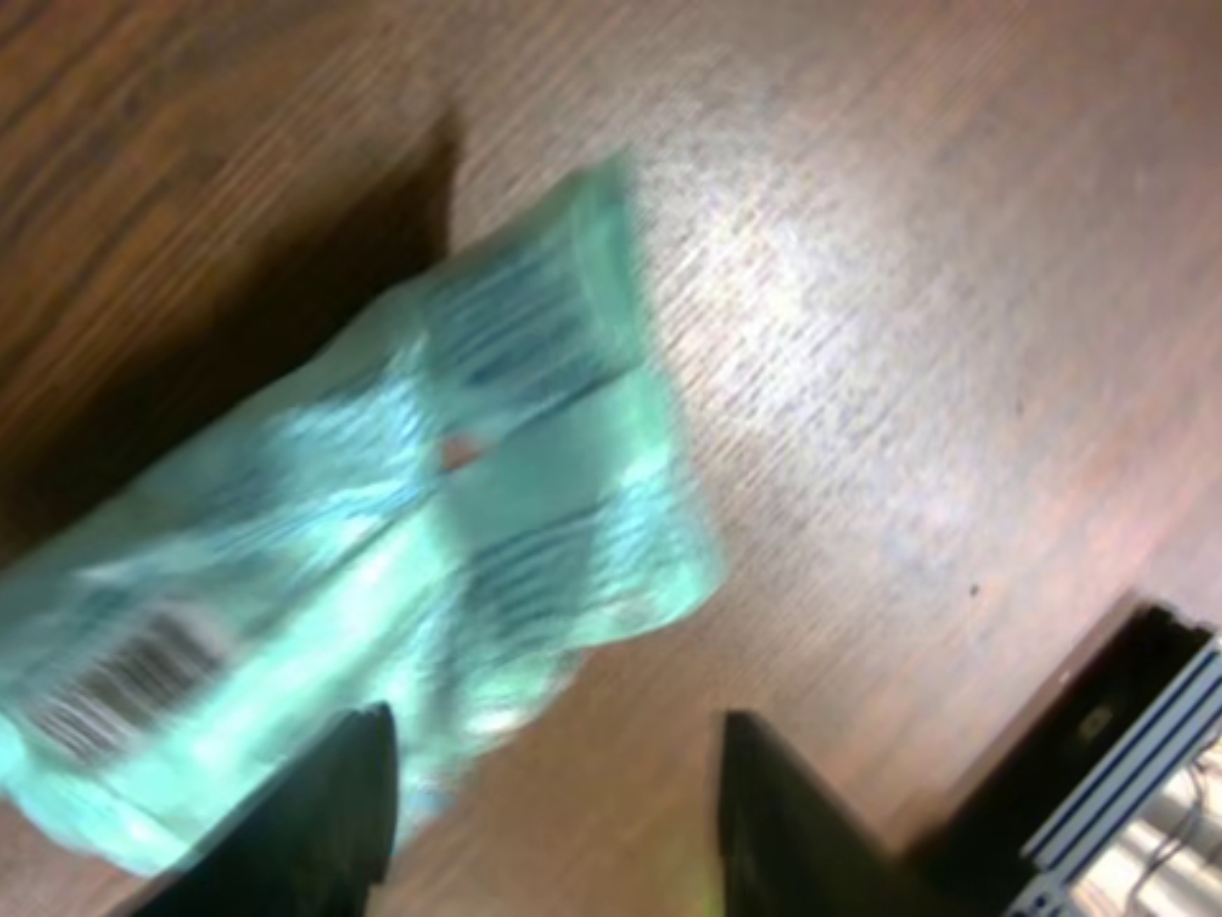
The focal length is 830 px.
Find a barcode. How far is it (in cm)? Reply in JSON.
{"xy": [113, 701], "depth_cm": 10.7}
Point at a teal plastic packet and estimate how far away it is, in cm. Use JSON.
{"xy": [423, 526], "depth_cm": 12.6}
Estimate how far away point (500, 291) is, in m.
0.118
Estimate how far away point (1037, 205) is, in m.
0.196
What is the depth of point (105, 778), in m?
0.108
